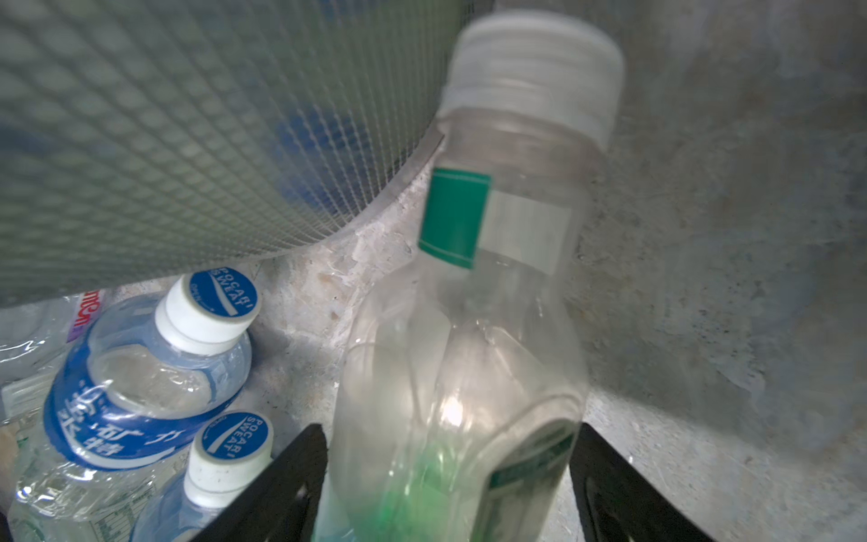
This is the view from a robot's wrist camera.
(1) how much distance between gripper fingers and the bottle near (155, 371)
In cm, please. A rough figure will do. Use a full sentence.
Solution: The Euclidean distance from the gripper fingertips to the bottle near (155, 371) is 12 centimeters.
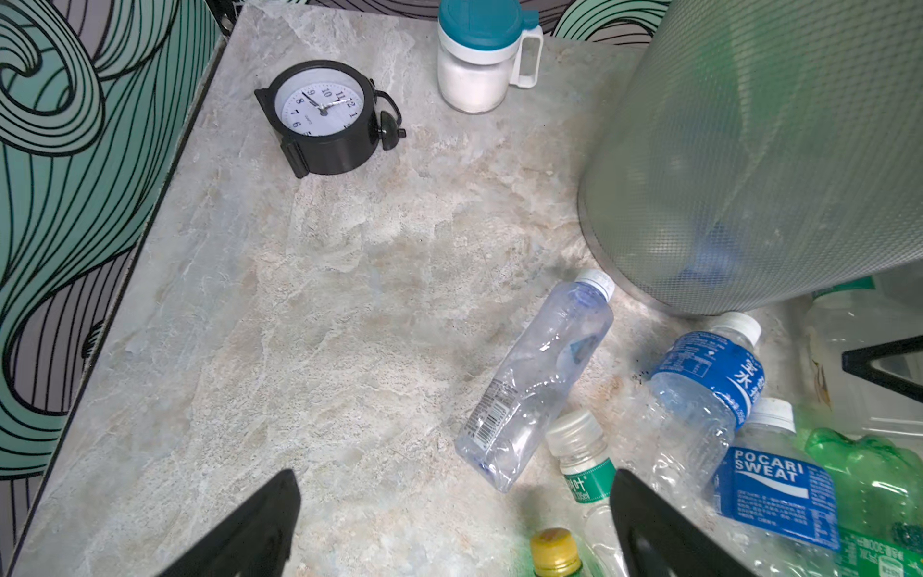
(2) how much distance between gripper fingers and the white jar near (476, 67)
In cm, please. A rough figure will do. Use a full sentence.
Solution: The Euclidean distance from the gripper fingertips to the white jar near (476, 67) is 36 centimeters.
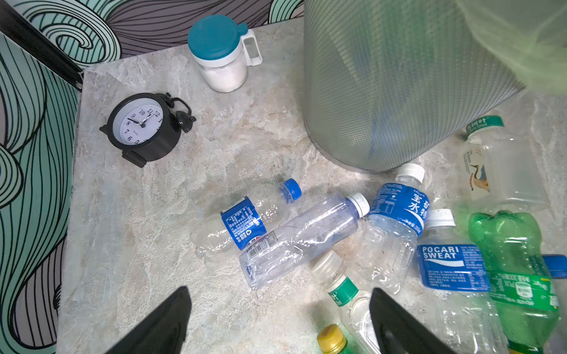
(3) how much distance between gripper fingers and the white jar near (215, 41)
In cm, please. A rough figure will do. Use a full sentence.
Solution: The Euclidean distance from the gripper fingertips to the white jar near (215, 41) is 35 centimeters.
